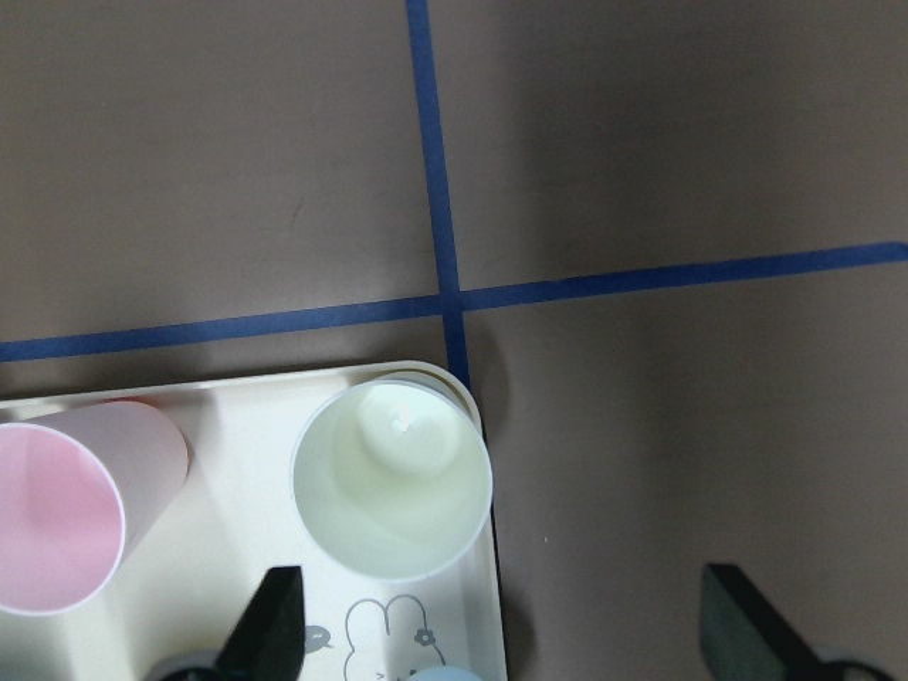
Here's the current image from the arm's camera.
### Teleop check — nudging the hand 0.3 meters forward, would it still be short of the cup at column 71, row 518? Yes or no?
No

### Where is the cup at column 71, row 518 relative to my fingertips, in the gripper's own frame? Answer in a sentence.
You'd move 0.190 meters left, 0.038 meters down and 0.135 meters forward.

